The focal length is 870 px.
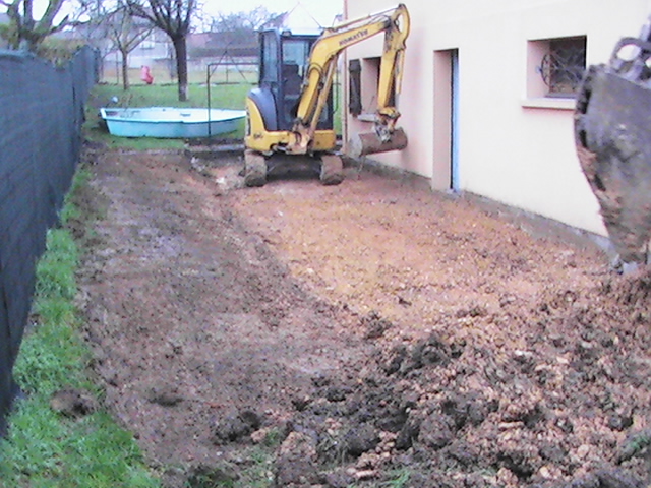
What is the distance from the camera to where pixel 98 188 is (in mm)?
13633

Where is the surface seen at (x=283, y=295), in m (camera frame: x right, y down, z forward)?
(-0.42, 0.51, 8.54)

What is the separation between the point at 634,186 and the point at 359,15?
12836mm

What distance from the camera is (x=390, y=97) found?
1509cm

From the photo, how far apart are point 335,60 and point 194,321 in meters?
8.15

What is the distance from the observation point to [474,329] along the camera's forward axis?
22.0 feet

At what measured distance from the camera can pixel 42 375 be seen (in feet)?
18.3

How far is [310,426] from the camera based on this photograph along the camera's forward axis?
5340 millimetres

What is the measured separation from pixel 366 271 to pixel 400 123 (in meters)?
6.42

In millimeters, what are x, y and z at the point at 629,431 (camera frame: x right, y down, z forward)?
(1581, 977, 4504)

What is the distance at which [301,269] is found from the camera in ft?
31.5

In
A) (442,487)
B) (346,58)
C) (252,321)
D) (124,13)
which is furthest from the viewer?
(124,13)

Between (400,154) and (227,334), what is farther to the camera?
(400,154)

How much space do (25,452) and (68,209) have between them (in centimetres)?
679

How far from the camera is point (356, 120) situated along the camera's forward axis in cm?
1780

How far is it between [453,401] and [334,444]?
73 cm

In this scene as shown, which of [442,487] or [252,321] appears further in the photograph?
[252,321]

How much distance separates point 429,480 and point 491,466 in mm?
375

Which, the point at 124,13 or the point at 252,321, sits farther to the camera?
the point at 124,13

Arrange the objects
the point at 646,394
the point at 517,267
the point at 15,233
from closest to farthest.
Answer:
1. the point at 646,394
2. the point at 15,233
3. the point at 517,267

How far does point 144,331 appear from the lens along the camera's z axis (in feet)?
23.4

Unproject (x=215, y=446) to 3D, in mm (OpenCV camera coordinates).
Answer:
(-668, 1228, 5234)

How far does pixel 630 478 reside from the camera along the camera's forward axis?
3867 mm
